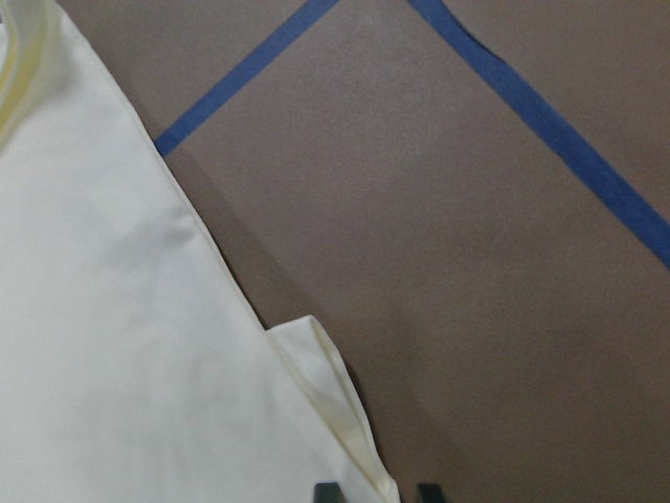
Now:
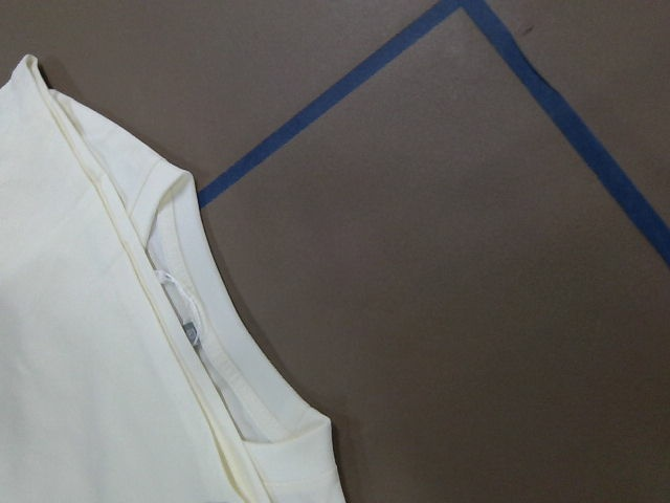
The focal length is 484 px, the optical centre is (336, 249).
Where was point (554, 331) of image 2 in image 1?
[531, 370]
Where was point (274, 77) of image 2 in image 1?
[153, 72]
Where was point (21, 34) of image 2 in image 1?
out of view
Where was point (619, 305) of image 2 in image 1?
[613, 327]
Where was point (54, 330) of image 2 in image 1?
out of view
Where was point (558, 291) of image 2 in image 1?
[531, 315]
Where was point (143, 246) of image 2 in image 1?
out of view
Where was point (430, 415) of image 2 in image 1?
out of view
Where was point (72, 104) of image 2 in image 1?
out of view
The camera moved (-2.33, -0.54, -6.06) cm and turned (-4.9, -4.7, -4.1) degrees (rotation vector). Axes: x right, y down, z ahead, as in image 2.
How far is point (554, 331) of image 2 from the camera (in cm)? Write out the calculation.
Match in image 1: (531, 370)
Lens distortion: small
With the camera's turn undone = (531, 370) rotated by (4.9, 4.7, 4.1) degrees = (567, 346)
Disparity in y = 346 - 331 = 15 px
Pixels from centre = 346 - 249 = 97 px
Depth = (focal length × move down - pixels from centre × move ahead) / disparity = (484 × (-0.54) - 97 × (-6.06)) / 15 = (-261.36 - (-587.82)) / 15 = 326.46 / 15 = 21.8 cm
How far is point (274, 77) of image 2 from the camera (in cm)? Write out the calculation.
Match in image 1: (153, 72)
Lens distortion: small
With the camera's turn undone = (153, 72) rotated by (4.9, 4.7, 4.1) degrees = (206, 17)
Disparity in x = 206 - 274 = -68 px
Pixels from centre = 206 - 336 = -130 px
Depth = (focal length × move right - pixels from centre × move ahead) / disparity = (484 × (-2.33) - (-130) × (-6.06)) / (-68) = (-1127.72 - 787.8) / (-68) = -1915.52 / (-68) = 28.2 cm
